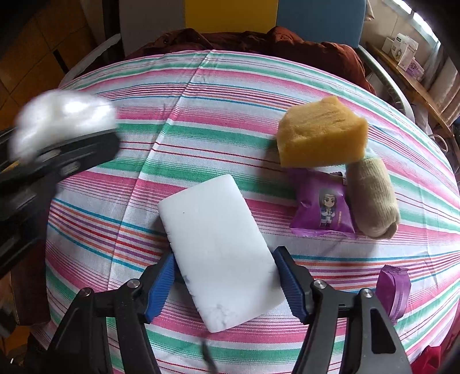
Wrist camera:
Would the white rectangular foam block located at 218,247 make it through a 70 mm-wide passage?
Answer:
Yes.
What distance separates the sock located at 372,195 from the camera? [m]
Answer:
0.098 m.
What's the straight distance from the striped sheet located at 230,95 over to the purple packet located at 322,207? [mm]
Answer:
155 mm.
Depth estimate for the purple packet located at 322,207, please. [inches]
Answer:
4.1 in.
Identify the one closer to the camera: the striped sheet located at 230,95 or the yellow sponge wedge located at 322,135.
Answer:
The yellow sponge wedge.
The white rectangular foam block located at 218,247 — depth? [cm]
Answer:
10.3 cm.
